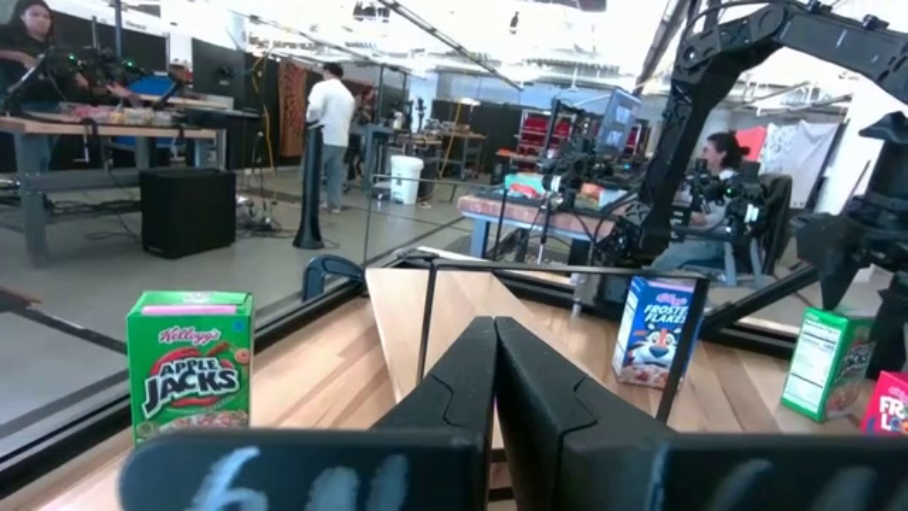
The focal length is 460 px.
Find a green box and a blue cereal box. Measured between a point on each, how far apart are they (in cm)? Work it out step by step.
Green box: pixel (833, 349), depth ≈ 49.7 cm
Blue cereal box: pixel (657, 305), depth ≈ 51.3 cm
Difference in the image plane ≈ 19.3 cm
Depth difference = 51.3 - 49.7 = 1.6 cm
Distance = sqrt(difference in the image plane^2 + depth difference^2) = sqrt(19.3^2 + 1.6^2) = 19.4 cm
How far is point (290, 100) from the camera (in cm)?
485.0
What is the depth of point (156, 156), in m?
3.807
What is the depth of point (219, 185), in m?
3.494
